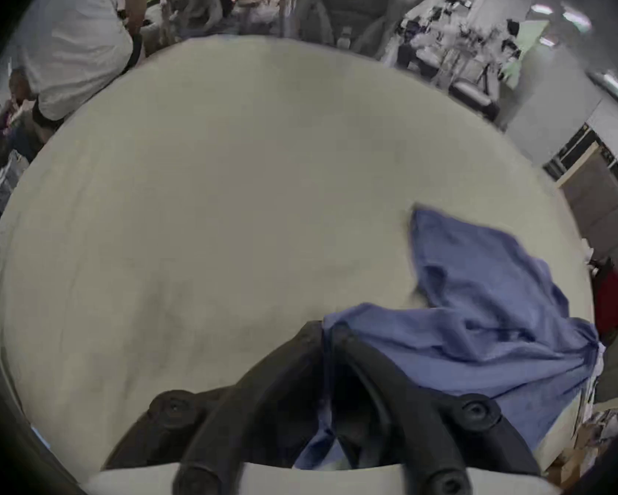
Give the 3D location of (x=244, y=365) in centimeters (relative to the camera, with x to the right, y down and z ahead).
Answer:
(-4.9, 8.8, 13.7)

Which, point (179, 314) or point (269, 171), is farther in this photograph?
point (269, 171)

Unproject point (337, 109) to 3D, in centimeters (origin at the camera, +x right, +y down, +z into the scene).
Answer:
(4.3, -22.4, 29.1)

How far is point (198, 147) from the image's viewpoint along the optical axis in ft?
0.70

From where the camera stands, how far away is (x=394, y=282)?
0.18 metres

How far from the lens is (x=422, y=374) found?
0.13 metres

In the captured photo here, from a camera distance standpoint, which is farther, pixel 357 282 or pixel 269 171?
pixel 269 171

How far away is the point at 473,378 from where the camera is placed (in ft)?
0.43

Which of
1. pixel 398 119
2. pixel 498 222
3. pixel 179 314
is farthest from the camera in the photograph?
pixel 398 119

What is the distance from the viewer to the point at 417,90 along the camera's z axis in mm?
441

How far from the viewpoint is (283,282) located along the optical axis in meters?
0.17

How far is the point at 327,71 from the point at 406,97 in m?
0.20

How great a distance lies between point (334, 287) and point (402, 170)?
0.19 m

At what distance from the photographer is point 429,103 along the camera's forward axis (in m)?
0.41

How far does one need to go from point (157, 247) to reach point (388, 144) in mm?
317

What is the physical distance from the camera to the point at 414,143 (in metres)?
0.29

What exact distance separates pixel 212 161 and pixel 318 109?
187 millimetres

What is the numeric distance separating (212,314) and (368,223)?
0.16m

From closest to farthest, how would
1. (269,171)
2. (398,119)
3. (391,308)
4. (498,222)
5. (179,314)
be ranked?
(179,314), (391,308), (269,171), (498,222), (398,119)

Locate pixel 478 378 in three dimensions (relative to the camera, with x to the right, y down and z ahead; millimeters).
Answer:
(156, 129, 130)

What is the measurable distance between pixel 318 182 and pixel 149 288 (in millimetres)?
194

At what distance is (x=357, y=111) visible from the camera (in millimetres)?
300
